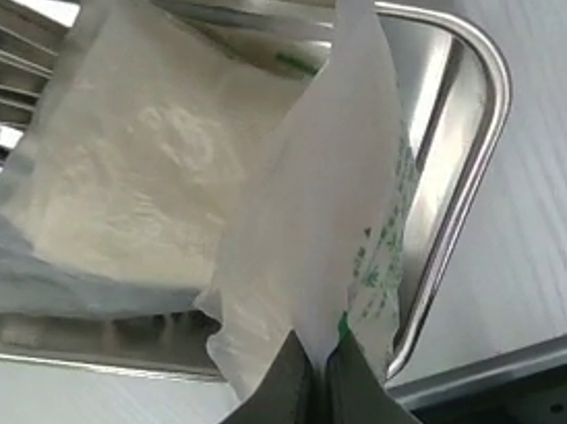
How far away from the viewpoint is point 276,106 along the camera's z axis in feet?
0.789

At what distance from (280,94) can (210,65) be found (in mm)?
23

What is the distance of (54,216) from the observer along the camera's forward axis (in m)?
0.251

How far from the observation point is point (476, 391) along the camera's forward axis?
1.203 feet

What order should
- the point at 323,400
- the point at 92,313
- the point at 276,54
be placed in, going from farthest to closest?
the point at 92,313, the point at 276,54, the point at 323,400

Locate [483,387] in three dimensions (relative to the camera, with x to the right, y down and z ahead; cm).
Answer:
(9.3, 8.2, 36.6)

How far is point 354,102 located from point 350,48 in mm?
11

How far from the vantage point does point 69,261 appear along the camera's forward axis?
0.865ft

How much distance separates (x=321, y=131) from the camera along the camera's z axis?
14.0 centimetres

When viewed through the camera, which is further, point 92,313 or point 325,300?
point 92,313

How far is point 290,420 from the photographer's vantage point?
9.2cm

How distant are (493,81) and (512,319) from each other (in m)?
0.155

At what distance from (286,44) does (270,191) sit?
117mm

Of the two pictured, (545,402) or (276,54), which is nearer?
(276,54)

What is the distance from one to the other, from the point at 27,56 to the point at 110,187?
0.160 ft

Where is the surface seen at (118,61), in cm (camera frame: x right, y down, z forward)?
(-4.6, -4.2, 22.8)

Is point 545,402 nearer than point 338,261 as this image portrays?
No

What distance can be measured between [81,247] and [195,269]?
0.120 ft

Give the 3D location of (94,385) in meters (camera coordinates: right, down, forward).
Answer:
(-0.084, 0.078, 0.363)

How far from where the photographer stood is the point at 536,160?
28.2 centimetres

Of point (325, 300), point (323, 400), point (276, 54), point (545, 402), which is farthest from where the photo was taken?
point (545, 402)

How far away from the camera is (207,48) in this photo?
23.9 centimetres

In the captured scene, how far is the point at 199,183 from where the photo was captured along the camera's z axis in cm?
24.4
